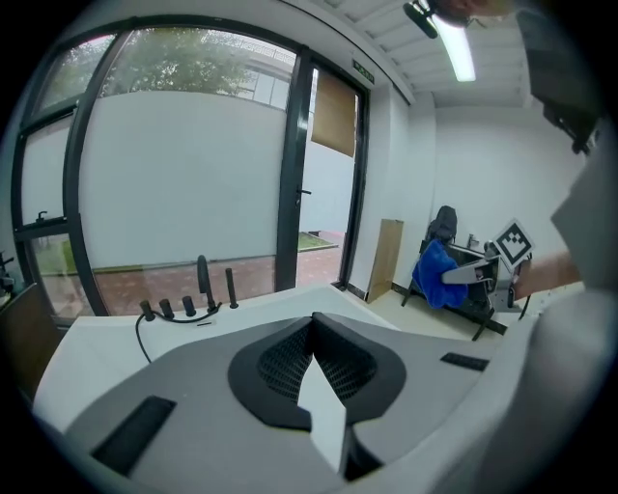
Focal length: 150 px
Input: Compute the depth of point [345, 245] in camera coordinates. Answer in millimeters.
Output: That's 1711mm.
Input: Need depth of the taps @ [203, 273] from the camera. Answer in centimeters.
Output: That's 38cm.
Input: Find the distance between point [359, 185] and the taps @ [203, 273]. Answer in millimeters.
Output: About 1607mm apart.
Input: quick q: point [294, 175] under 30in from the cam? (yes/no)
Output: no
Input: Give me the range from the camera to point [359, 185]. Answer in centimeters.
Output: Around 150cm.
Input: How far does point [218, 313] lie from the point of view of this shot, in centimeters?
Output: Roughly 56cm.
